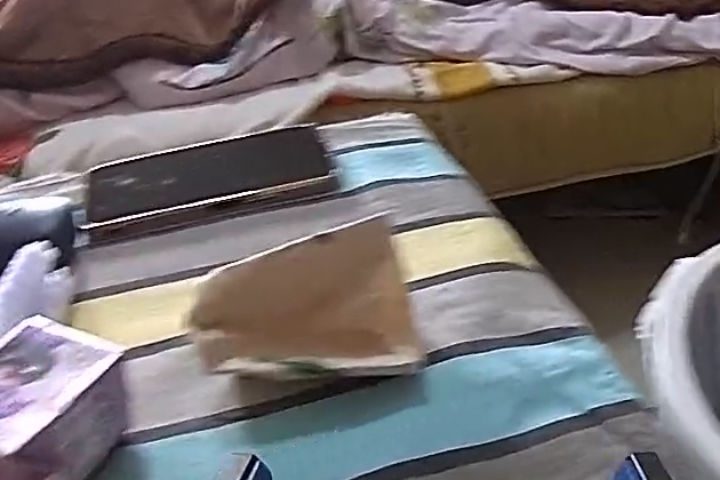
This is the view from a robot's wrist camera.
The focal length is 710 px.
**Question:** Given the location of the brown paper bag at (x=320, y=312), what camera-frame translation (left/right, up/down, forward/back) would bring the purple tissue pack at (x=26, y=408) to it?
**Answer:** 0.091 metres to the right / 0.030 metres up / 0.074 metres forward

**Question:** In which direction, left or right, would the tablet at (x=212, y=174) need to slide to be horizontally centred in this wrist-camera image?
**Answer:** Right

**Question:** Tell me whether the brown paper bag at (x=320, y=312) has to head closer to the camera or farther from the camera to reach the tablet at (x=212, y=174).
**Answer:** Farther

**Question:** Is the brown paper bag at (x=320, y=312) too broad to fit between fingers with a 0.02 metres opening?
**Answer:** Yep

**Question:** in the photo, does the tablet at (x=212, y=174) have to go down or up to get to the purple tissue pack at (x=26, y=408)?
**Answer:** Down

